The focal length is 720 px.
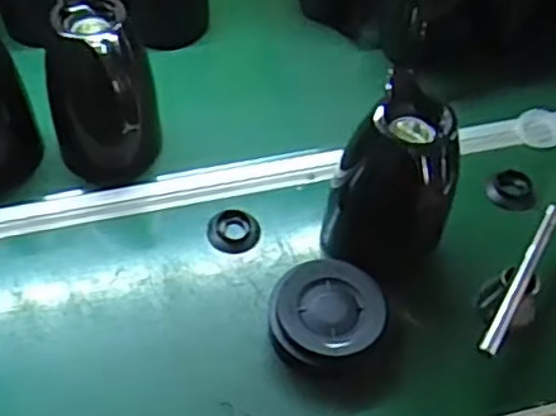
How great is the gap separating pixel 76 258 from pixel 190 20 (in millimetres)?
367

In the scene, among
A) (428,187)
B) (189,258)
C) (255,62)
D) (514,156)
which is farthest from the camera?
(255,62)

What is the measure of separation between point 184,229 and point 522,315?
38.2cm

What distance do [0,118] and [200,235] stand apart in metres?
0.26

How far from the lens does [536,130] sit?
953mm

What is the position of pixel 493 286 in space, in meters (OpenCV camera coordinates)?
(0.225, 0.082, 0.767)

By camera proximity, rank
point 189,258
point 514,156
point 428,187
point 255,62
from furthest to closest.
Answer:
point 255,62 → point 514,156 → point 189,258 → point 428,187

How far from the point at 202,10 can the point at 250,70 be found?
114 millimetres

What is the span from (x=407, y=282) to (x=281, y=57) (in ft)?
1.35

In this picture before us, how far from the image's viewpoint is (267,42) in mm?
1060

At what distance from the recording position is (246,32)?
3.571ft

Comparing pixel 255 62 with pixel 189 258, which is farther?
pixel 255 62

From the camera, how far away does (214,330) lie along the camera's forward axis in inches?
29.73

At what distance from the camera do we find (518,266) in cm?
75.1

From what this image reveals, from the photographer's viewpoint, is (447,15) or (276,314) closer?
(276,314)

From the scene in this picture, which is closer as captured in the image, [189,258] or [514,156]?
[189,258]

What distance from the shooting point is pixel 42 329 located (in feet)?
2.43

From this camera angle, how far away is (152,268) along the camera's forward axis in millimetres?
805

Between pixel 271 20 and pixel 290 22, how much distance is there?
0.122 ft

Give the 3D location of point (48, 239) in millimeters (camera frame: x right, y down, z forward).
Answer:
(-267, 37, 824)

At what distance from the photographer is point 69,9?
0.78 meters

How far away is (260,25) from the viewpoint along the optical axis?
107.7cm

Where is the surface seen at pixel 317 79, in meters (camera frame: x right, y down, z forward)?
(0.052, -0.173, 0.978)
